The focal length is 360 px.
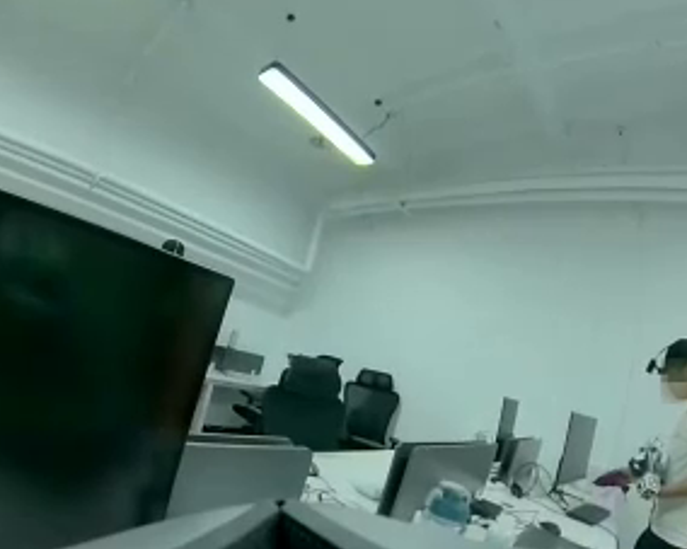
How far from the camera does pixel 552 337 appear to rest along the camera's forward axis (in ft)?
9.07

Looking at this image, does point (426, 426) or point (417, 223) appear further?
point (417, 223)

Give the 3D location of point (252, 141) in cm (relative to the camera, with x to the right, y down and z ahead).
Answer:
(-97.8, -152.3, 395.1)

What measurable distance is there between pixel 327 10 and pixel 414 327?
270.9 cm

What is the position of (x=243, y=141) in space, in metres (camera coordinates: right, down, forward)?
(-1.053, -1.481, 3.815)

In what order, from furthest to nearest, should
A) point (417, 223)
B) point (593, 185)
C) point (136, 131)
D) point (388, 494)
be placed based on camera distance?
point (417, 223), point (136, 131), point (593, 185), point (388, 494)

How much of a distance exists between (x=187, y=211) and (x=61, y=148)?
1.28 meters

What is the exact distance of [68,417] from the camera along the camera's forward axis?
206mm

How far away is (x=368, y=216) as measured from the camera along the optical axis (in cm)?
418.7

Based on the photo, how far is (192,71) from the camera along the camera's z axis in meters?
2.98

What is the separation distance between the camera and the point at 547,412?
258.7 centimetres

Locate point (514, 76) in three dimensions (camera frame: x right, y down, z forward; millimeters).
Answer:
(1297, -1477, 2564)

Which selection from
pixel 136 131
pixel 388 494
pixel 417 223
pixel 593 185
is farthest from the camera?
pixel 417 223

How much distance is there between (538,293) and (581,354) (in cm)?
59.2

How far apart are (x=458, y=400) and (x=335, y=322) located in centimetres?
156.3

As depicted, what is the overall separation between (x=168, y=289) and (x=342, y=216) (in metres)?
3.88

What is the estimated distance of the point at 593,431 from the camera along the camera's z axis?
1.84m

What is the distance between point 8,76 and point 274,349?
3930mm

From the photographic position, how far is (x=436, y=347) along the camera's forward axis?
10.779 ft

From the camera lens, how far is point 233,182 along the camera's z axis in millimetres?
3766

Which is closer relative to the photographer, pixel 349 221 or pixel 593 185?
pixel 593 185

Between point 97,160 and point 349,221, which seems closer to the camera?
point 97,160

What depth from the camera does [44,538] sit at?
0.18m
